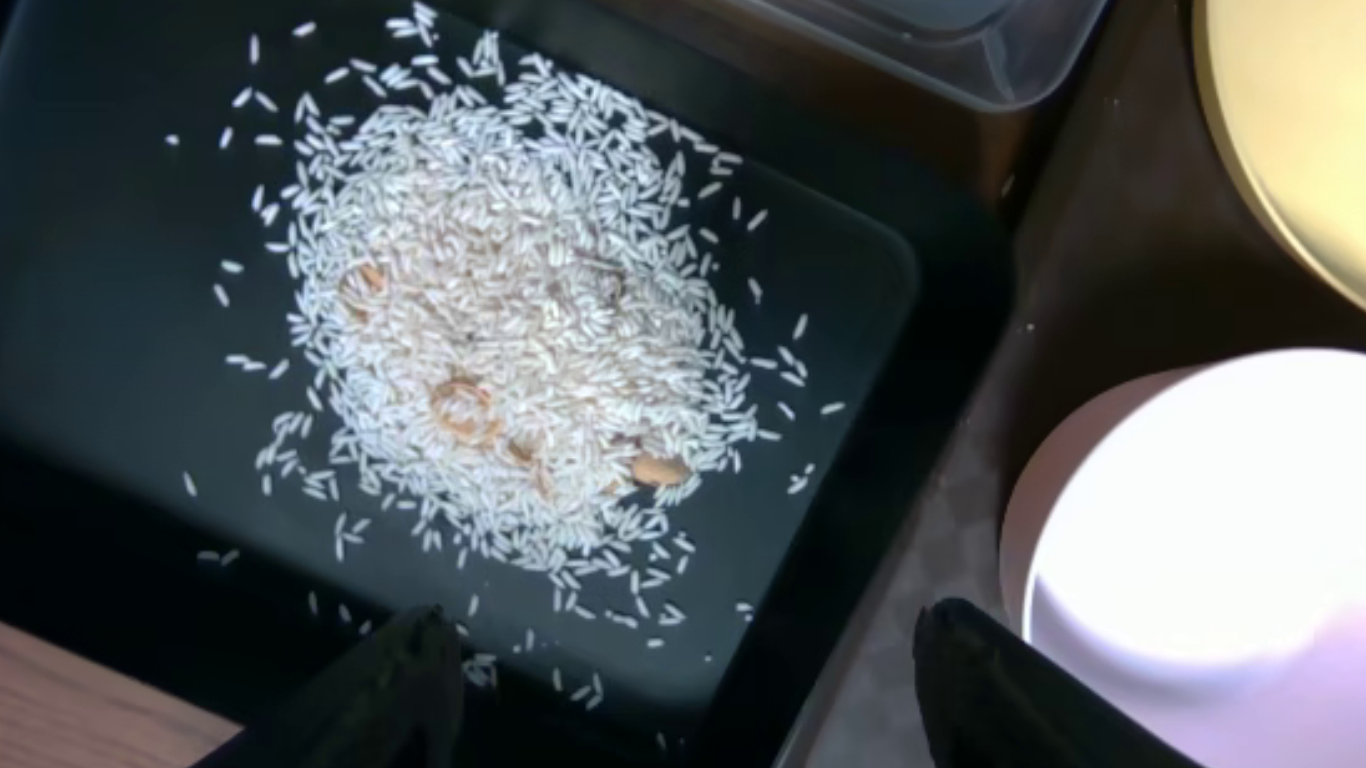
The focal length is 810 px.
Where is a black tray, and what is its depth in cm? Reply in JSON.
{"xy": [68, 377], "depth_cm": 22.1}
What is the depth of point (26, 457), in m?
0.223
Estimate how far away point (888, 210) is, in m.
0.209
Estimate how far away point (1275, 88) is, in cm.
21.0
